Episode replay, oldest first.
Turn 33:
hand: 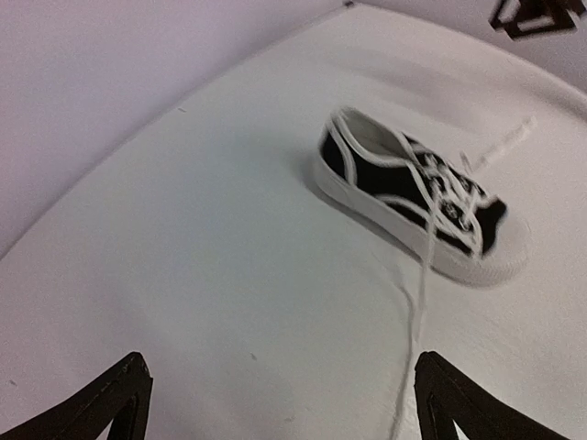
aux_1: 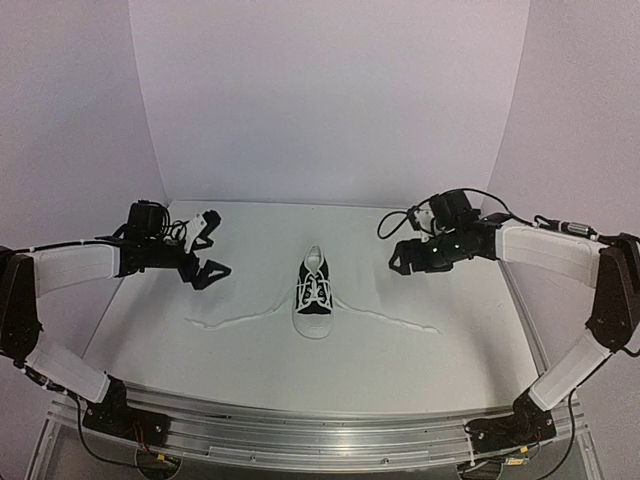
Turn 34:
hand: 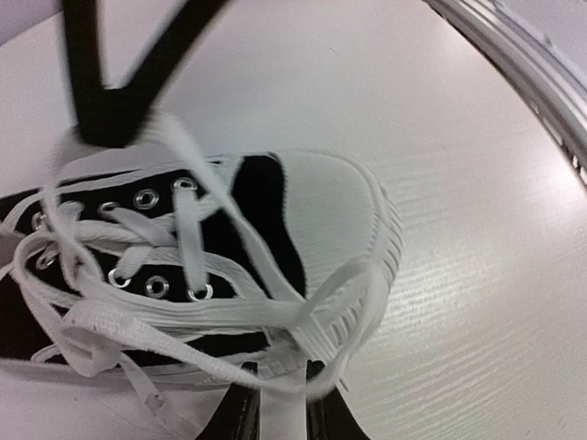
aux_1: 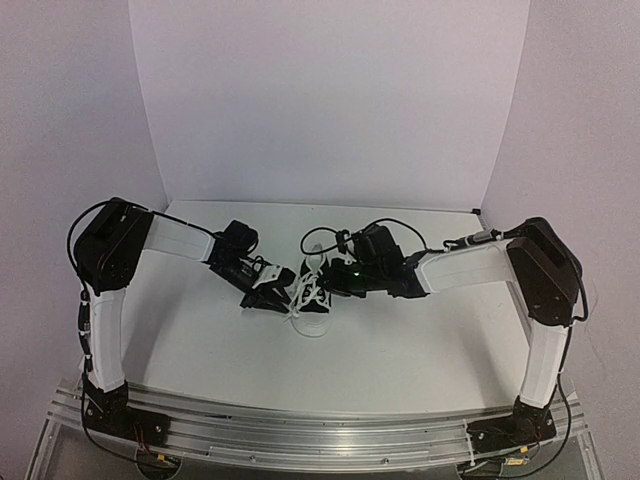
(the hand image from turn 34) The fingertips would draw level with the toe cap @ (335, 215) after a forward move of 4.3 centimeters.
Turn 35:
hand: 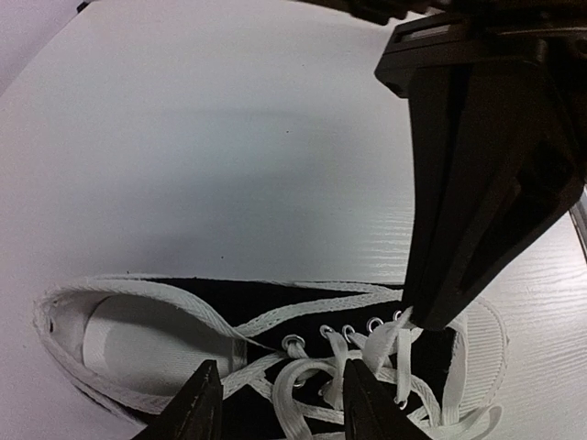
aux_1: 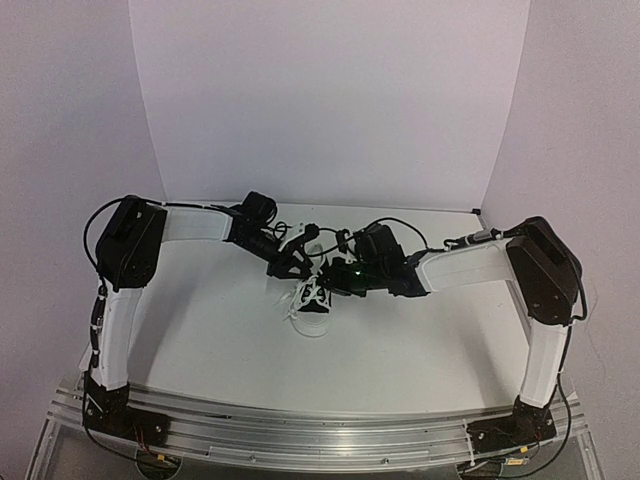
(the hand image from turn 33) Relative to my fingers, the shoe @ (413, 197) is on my right.
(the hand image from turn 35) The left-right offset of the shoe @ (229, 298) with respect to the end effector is 2.1 centimeters left.
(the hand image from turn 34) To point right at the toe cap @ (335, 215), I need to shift 1.9 centimeters right and 3.8 centimeters up.
